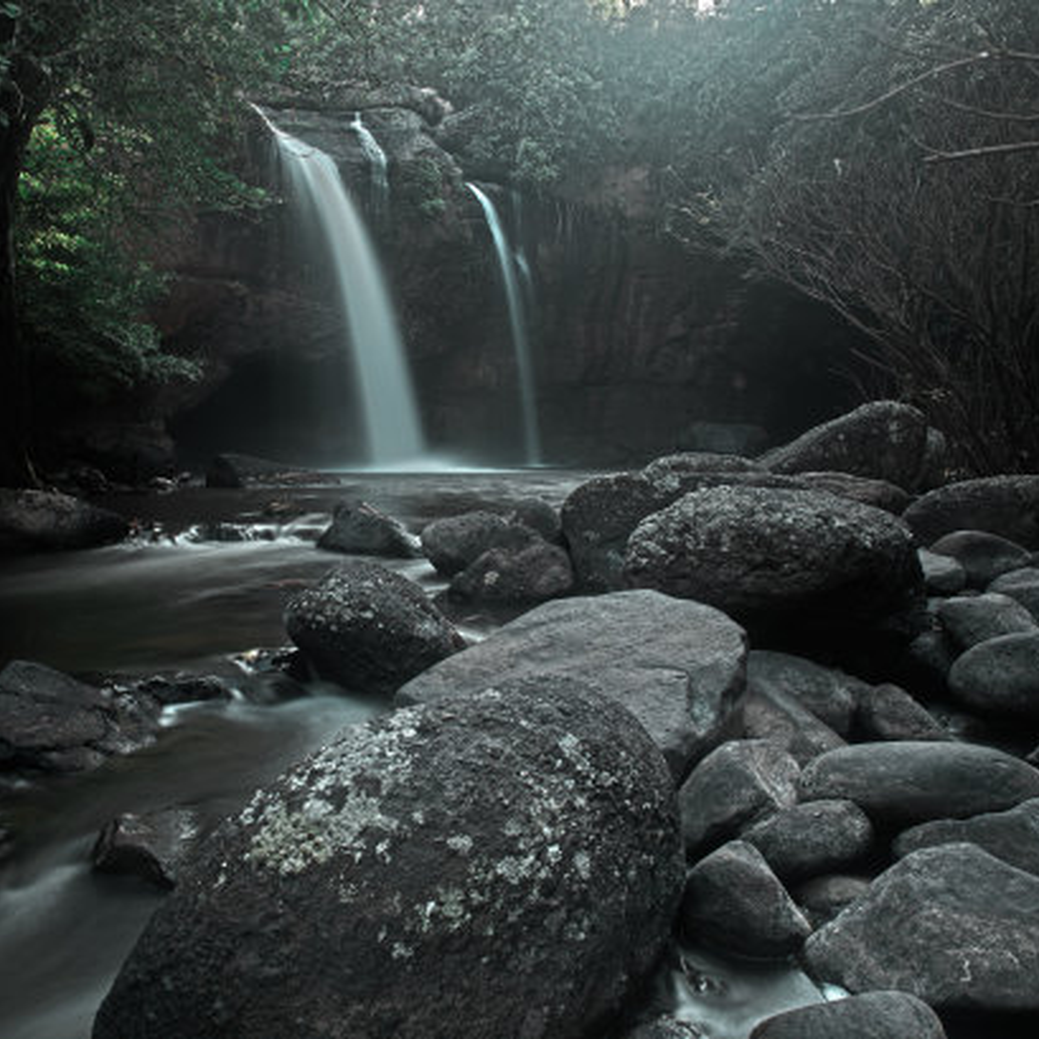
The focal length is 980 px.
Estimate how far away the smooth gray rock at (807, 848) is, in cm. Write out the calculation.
Opposite edges: (764, 859), (868, 817)
Actual size ≈ 33.2 cm
Size in the image = √((868 − 764)² + (859 − 817)²) = 112 px
Depth = focal length × actual size ÷ size in the image = 980 × 33.2 ÷ 112 = 290.5 cm
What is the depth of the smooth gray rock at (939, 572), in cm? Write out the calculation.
Opposite edges: (921, 572), (966, 572)
Actual size ≈ 28.2 cm
Size in the image = 966 − 921 = 45 px
Depth = focal length × actual size ÷ size in the image = 980 × 28.2 ÷ 45 = 614.1 cm
